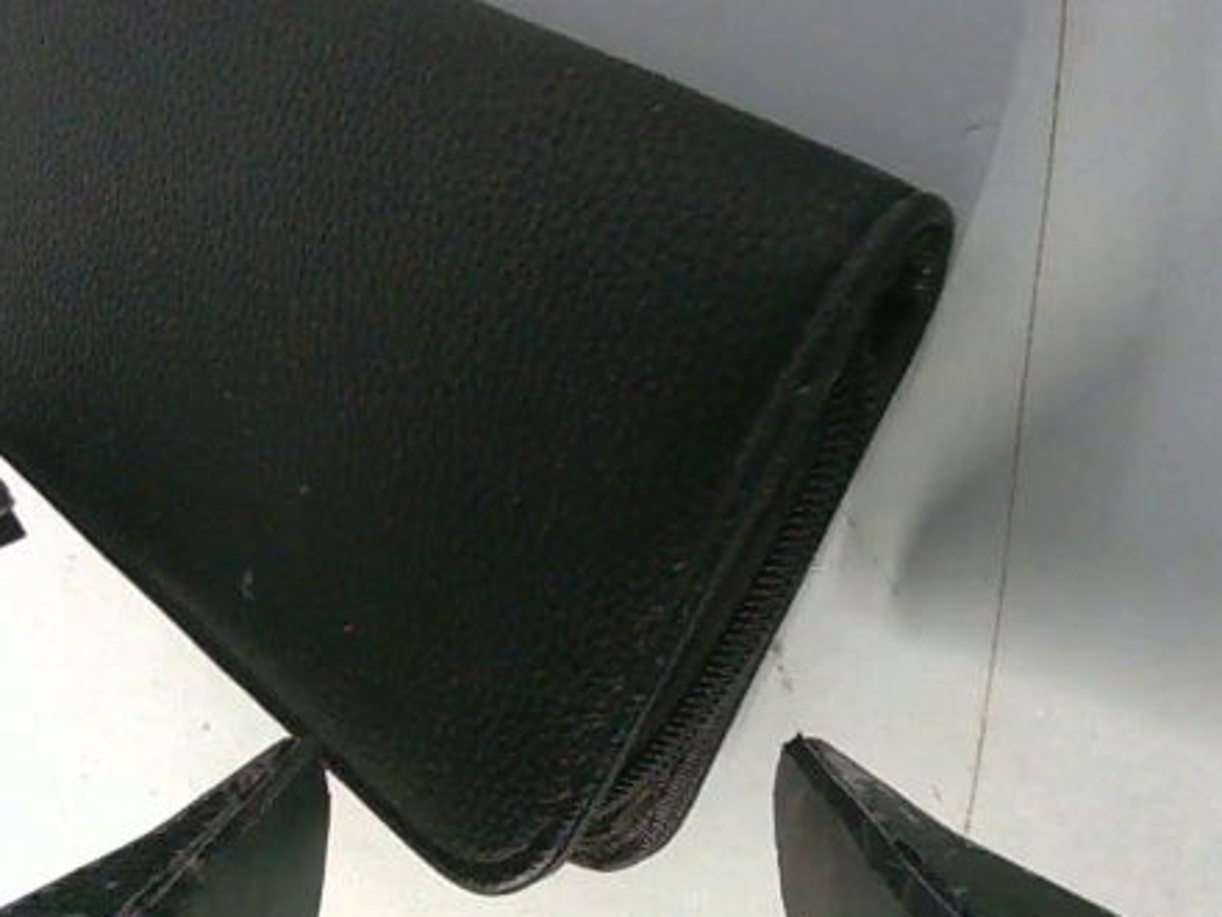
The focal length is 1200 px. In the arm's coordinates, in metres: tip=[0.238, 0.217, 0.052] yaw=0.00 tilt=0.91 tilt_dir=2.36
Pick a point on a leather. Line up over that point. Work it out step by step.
Leather: at (409, 315)
Where the gripper would land: (584, 750)
Error right in the picture ≈ -0.034 m
Error up in the picture ≈ 0.053 m
Picture right, in the arm's axes = (cos(yaw), sin(yaw)) = (cos(0.00), sin(0.00)) = (1.000, 0.000)
Picture up, in the arm's axes = (-sin(yaw), cos(yaw)) = (0.000, 1.000)
Move = error right * picture right + error up * picture up = -0.034 * (1.000, 0.000) + 0.053 * (0.000, 1.000) = (-0.034, 0.053) m
New position = tip + move = (0.238, 0.217) + (-0.034, 0.053) = (0.204, 0.270) m
Length of the move = sqrt((-0.034)^2 + 0.053^2) = 0.063 m
Lined up before the move (within 0.02 m)? 0.063 >= 0.02, so no
